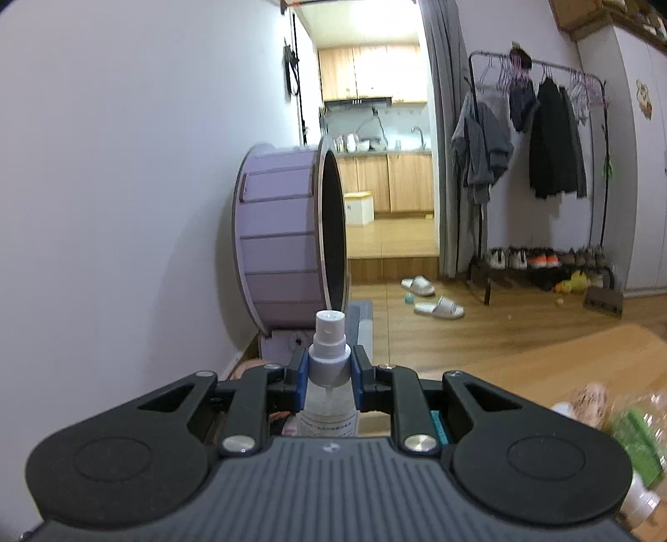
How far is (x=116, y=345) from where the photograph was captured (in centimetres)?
56.4

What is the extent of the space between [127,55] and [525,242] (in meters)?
2.227

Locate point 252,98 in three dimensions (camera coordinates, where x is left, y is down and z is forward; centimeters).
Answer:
(38.2, -87.9, 129.1)

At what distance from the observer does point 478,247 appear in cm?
171.7

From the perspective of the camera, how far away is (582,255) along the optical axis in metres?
1.521

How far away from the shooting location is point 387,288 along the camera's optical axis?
6.412 feet

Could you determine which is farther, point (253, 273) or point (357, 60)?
point (357, 60)

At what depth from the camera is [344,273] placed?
5.266 ft

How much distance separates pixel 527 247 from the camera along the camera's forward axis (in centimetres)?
177.3

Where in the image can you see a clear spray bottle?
[329,400]

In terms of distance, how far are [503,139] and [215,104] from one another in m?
1.430

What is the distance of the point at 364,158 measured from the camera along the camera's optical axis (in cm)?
325.0

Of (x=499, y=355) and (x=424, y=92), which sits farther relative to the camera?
(x=424, y=92)

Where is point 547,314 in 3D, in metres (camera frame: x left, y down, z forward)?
(-1.184, 0.193, 1.389)

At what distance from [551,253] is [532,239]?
7.16 inches

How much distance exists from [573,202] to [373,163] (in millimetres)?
2159

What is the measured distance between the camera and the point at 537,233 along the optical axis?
1.735 m
